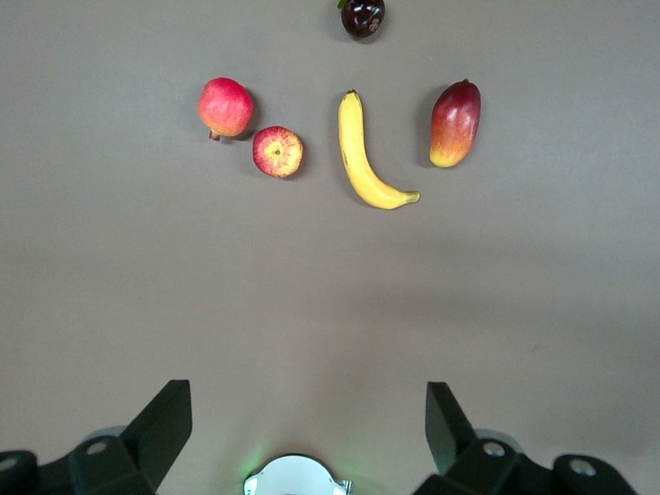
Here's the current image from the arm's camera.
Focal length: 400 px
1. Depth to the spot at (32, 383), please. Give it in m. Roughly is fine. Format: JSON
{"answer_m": 0.71}
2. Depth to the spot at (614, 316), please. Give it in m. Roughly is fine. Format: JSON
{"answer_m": 0.67}
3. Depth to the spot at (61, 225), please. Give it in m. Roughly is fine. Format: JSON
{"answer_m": 0.65}
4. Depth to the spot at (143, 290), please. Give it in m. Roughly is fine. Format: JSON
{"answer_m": 0.67}
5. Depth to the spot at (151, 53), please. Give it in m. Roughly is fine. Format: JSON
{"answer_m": 0.60}
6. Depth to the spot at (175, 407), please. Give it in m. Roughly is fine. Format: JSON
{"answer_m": 0.14}
